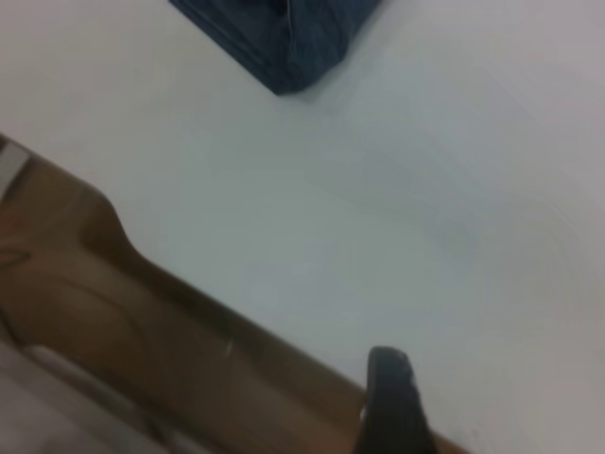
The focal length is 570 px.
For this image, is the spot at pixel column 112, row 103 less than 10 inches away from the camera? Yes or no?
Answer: no
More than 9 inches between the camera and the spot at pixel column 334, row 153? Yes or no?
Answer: yes
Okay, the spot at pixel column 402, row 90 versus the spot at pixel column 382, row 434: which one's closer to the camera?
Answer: spot at pixel column 382, row 434
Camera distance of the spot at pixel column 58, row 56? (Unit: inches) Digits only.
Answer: 17
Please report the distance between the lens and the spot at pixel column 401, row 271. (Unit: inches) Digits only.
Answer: 15
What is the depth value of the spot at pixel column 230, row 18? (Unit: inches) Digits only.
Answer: 16
